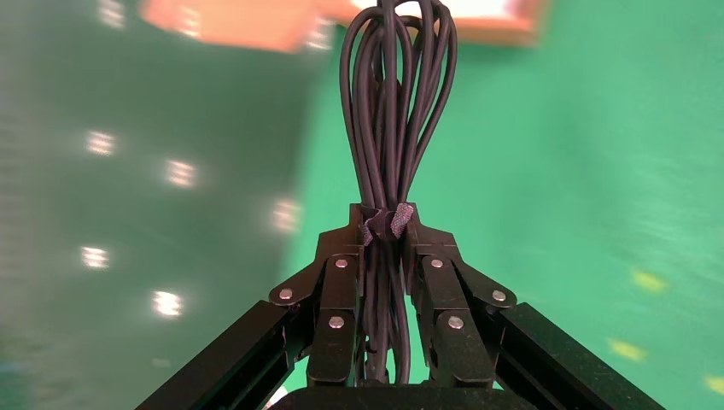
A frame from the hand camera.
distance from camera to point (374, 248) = 15.4 cm
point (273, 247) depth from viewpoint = 45.5 cm
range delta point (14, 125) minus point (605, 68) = 43.7 cm
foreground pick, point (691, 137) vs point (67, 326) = point (691, 137)
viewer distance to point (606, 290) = 29.9 cm
